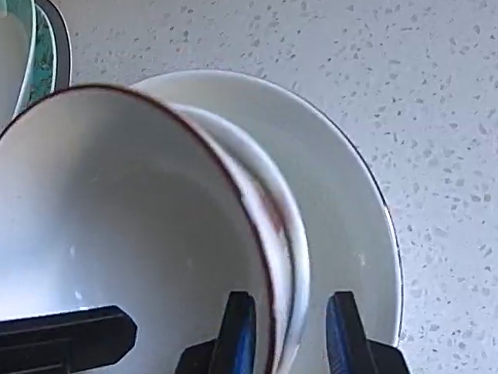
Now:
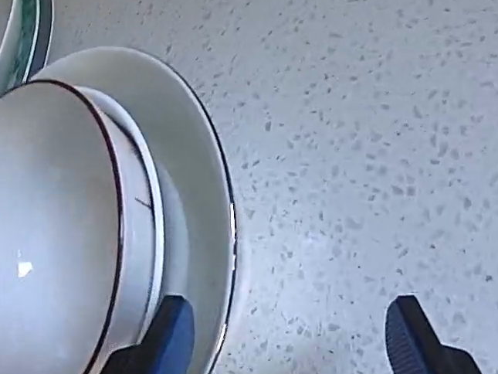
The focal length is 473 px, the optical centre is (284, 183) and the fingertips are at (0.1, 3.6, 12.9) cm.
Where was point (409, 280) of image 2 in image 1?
[497, 273]
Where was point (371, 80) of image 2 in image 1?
[437, 102]
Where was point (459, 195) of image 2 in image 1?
out of view
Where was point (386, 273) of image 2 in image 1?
[475, 273]
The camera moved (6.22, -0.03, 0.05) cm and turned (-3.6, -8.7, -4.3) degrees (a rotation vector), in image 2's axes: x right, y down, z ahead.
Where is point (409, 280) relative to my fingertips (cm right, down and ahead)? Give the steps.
Same point in image 1: (497, 273)
Lens distortion: too large to triangulate
Depth by eye ≈ 15.6 cm
Right of the camera ≈ 4.3 cm
Down from the camera ≈ 3.3 cm
Offset = (right, down, depth) − fingertips = (4.3, 3.3, 15.6) − (0.1, 3.6, 12.9) = (4.2, -0.3, 2.7) cm
Would closing now pinch that exact spot? no
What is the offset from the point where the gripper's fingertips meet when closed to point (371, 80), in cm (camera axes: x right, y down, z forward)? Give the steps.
Same point in image 1: (437, 102)
Lens distortion: small
Without the rotation = (437, 102) rotated by (3.6, 8.7, 4.3) degrees = (531, 80)
Disparity in x = 531 − 371 = 160 px
Pixels from centre = 531 − 284 = 247 px
Depth = (focal length × move right − pixels from centre × move ahead) / disparity = (473 × 6.22 − 247 × 0.05) / 160 = (2942.06 − 12.35) / 160 = 2929.71 / 160 = 18.3 cm
Right of the camera ≈ 3.5 cm
Down from the camera ≈ -4.1 cm
Offset = (right, down, depth) − fingertips = (3.5, -4.1, 18.3) − (0.1, 3.6, 12.9) = (3.4, -7.7, 5.4) cm
Would closing now pinch that exact spot? no
